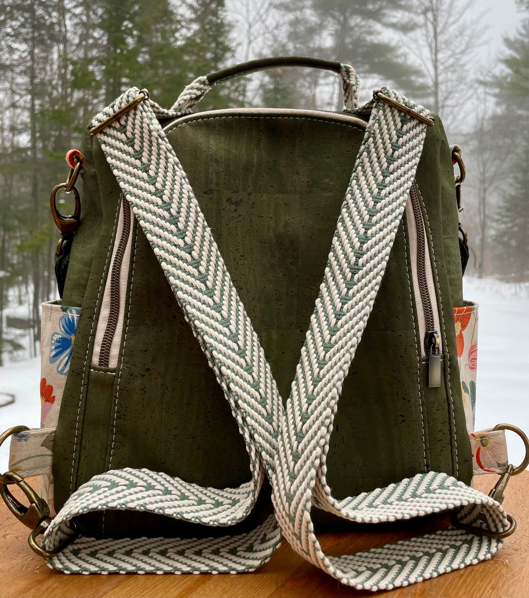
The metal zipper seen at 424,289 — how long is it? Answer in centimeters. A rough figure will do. 14 centimeters
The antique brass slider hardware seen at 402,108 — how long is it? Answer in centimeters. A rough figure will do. 5 centimeters
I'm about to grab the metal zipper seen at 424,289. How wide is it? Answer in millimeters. 14 millimeters
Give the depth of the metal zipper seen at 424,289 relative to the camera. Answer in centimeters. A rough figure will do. 58 centimeters
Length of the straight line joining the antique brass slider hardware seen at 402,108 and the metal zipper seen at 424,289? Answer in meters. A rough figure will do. 0.13 meters
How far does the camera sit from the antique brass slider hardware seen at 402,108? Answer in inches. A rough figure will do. 23 inches
